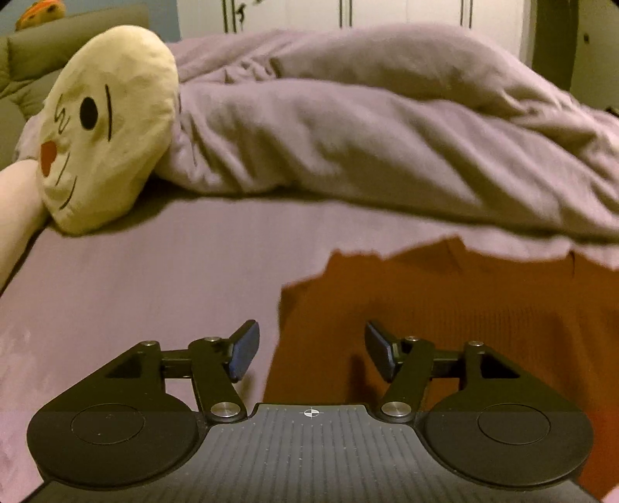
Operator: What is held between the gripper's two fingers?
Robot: Nothing; the fingers are open and empty.
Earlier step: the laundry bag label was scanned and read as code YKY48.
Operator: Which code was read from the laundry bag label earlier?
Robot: The laundry bag label was read as code YKY48.
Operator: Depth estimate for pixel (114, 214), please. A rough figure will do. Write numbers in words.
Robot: thirty-one centimetres
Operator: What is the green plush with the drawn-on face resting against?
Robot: The plush is pale yellow, not green; it rests against the duvet.
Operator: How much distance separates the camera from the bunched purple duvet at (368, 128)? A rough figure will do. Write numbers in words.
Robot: twenty-nine centimetres
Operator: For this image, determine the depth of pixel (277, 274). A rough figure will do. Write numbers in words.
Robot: twenty-six centimetres
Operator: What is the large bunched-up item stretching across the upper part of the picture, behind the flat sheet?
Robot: A duvet.
